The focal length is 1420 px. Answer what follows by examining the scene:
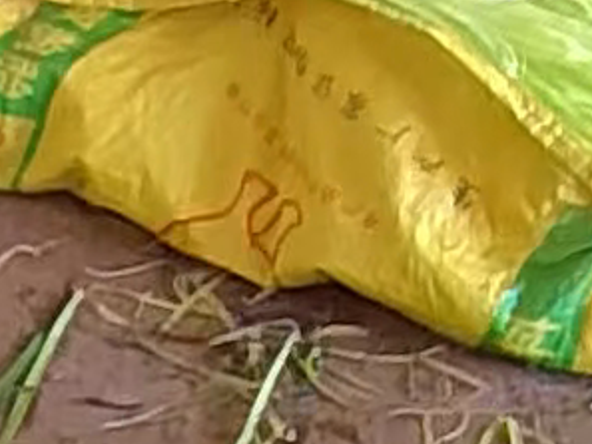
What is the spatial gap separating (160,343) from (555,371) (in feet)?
0.878

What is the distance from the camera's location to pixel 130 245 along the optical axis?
1.054m

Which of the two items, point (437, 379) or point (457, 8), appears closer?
point (437, 379)

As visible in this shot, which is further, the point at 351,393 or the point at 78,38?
the point at 78,38

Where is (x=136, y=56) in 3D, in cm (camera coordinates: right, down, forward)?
(-12.0, -12.5, 106.6)

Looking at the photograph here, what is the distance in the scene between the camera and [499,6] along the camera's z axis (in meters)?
1.062

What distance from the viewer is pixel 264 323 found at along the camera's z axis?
3.190 ft

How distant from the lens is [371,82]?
38.89 inches

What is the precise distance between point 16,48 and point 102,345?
24.6cm

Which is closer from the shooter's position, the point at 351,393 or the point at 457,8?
the point at 351,393

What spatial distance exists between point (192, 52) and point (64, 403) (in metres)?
0.291

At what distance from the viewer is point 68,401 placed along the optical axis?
91.9 cm

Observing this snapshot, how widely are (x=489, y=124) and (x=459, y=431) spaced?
203 mm

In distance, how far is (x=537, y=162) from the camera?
934mm

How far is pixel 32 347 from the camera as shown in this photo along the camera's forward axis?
0.957 meters

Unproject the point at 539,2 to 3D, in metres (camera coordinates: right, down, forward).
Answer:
(0.191, -0.172, 1.105)

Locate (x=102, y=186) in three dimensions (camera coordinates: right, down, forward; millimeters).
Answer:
(-143, -27, 1050)

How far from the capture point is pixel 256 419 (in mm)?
901

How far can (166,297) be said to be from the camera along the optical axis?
100.4 cm

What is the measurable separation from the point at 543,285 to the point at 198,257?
0.830 feet

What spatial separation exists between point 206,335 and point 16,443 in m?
0.155
